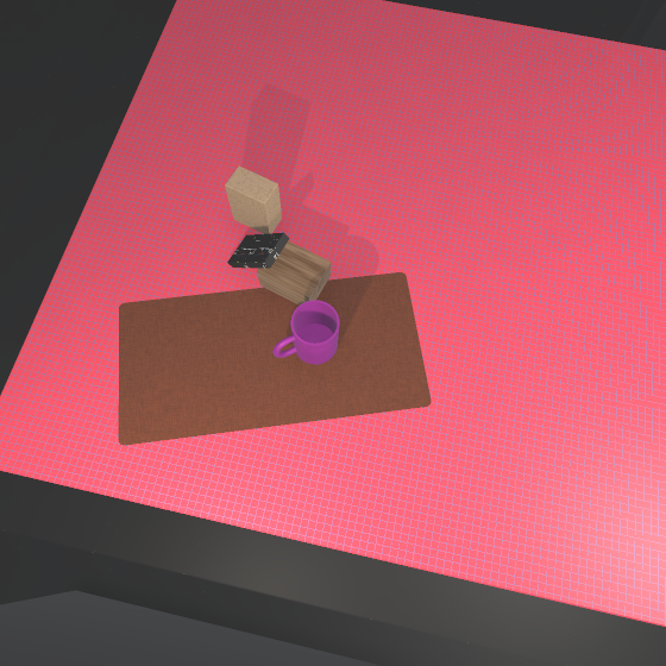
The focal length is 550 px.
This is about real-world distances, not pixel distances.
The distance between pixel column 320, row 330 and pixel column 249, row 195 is 0.243 metres.
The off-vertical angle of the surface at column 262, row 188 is 90 degrees.
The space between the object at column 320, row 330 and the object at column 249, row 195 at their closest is 0.178 metres.
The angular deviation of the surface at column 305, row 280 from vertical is 90 degrees.
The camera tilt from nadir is 21 degrees.
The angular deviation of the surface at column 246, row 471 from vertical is 90 degrees.
